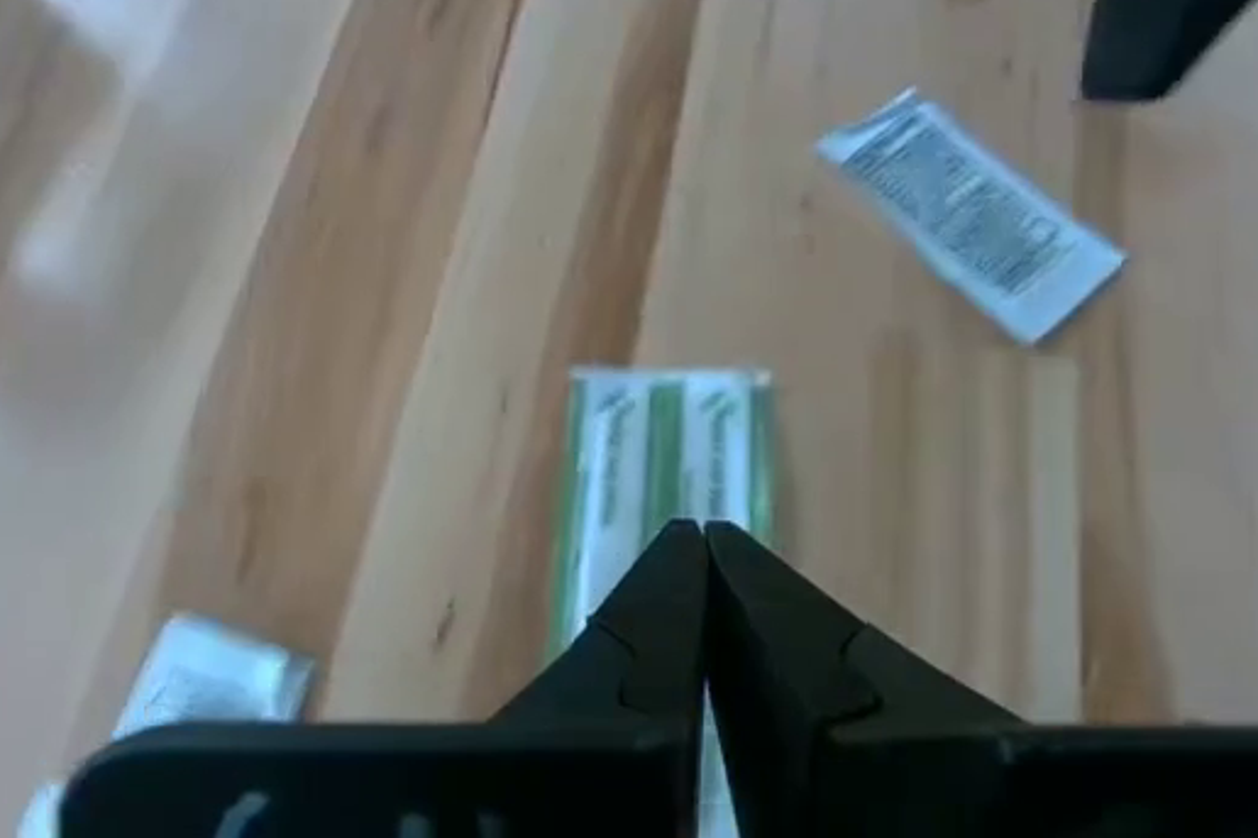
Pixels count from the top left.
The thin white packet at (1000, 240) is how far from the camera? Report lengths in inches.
about 6.6 in
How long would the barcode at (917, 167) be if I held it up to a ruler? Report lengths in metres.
about 0.047 m
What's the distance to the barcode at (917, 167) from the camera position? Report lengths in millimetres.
about 174 mm
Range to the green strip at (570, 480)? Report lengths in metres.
about 0.154 m
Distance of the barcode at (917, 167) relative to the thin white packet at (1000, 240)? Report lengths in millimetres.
about 24 mm
